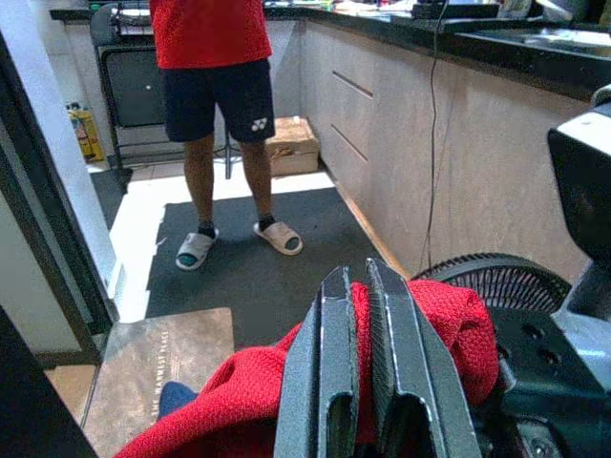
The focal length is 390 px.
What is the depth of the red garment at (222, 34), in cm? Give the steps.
Actual size ≈ 31.0 cm
Endpoints: (155, 34), (266, 34)
Apparent size = 266 − 155 = 111 px
Distance = focal length × actual size / apparent size = 390 × 31.0 / 111 = 108.9 cm
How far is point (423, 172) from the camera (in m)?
1.075
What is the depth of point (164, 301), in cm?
117.1
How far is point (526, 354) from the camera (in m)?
0.108
